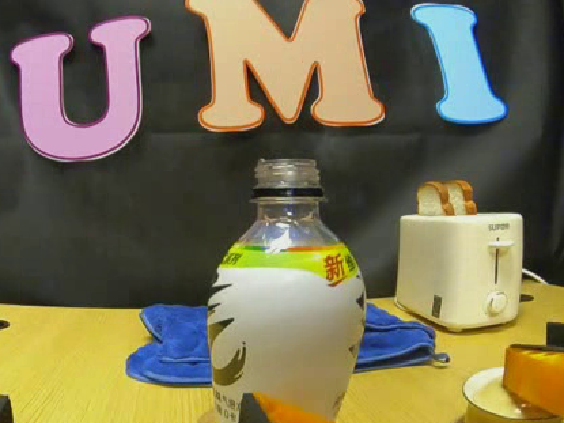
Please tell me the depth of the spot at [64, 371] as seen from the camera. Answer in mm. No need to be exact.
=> 363mm
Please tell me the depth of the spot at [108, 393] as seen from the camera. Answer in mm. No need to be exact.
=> 327mm
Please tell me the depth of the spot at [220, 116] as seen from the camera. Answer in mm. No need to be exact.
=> 714mm
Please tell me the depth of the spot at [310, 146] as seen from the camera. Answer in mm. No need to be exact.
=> 772mm
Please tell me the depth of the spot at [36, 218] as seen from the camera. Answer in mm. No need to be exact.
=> 643mm
